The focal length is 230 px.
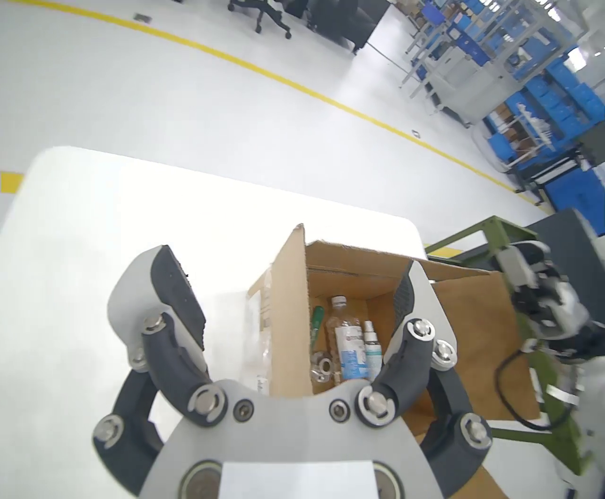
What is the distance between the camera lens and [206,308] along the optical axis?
0.399m

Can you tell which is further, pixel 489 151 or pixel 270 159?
pixel 489 151

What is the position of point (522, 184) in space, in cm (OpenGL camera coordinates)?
(386.0, 113.3, -356.9)

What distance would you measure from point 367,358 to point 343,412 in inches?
17.86

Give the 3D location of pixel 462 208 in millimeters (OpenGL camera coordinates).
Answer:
(1886, 488, -2460)

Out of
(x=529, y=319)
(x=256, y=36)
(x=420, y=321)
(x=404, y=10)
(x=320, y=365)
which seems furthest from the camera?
(x=404, y=10)

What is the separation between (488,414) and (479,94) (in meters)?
4.471

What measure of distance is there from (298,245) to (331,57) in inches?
126.00

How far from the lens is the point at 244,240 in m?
0.478

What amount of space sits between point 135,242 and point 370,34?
3684mm

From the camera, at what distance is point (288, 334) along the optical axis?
216mm

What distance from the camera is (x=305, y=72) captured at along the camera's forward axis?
209.0cm

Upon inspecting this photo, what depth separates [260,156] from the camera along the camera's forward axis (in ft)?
4.691

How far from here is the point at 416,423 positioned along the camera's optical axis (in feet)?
1.135

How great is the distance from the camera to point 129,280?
0.082 metres

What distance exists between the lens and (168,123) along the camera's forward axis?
4.010ft

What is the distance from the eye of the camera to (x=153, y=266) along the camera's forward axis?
8.7cm

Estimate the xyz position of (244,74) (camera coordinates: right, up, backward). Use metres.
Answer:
(-0.384, 1.362, -1.677)

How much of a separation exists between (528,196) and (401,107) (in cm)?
330.2

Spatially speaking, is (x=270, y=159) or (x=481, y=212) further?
(x=481, y=212)

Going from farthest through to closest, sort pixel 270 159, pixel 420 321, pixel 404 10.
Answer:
pixel 404 10 > pixel 270 159 > pixel 420 321

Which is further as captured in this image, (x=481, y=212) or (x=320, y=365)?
(x=481, y=212)

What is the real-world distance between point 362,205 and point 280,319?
1605 mm
